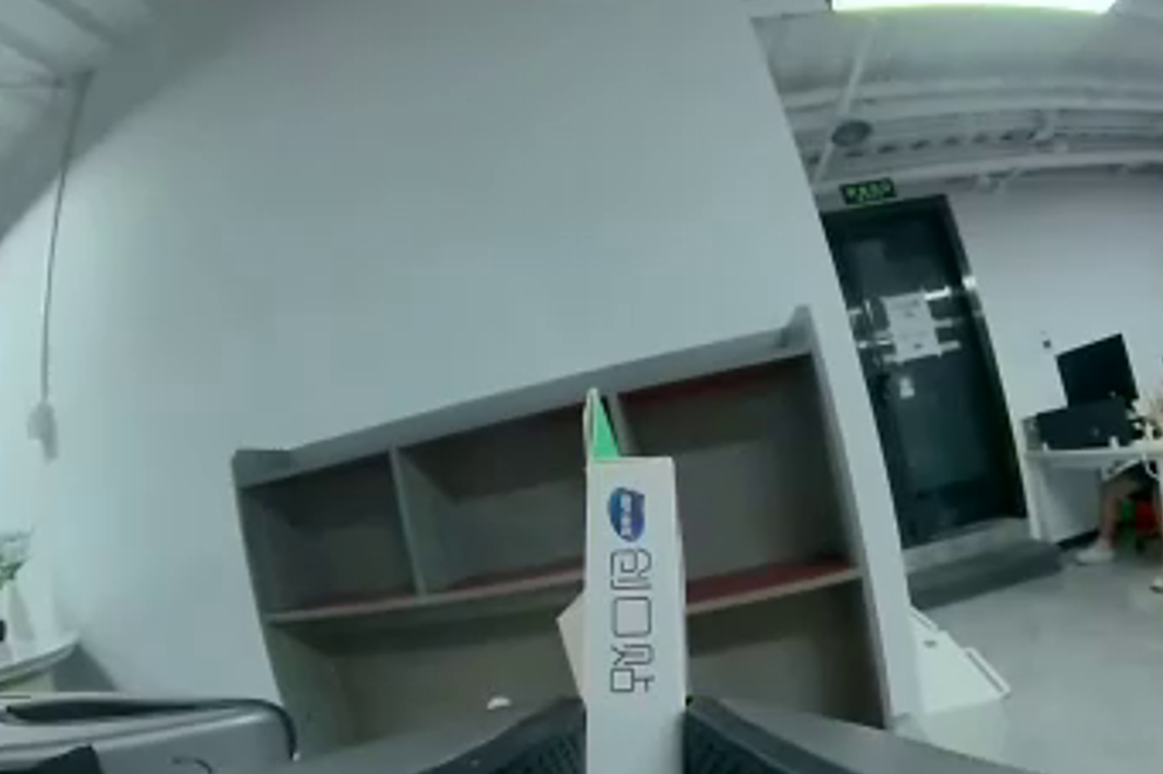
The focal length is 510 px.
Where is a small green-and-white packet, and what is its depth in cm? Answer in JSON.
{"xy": [632, 659], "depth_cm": 10.5}
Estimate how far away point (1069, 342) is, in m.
2.84
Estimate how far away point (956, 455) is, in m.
3.01
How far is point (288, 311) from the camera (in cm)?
79.9
